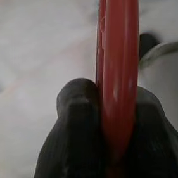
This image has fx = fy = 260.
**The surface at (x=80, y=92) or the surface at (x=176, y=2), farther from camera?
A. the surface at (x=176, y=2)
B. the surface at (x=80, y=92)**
A.

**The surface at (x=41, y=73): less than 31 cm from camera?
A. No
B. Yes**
A.

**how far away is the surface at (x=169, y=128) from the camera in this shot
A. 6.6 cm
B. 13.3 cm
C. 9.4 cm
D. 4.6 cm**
A.

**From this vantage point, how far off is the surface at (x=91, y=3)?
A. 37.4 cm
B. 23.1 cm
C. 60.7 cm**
C.

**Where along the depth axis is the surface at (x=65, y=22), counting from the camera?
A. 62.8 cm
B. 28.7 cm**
A.

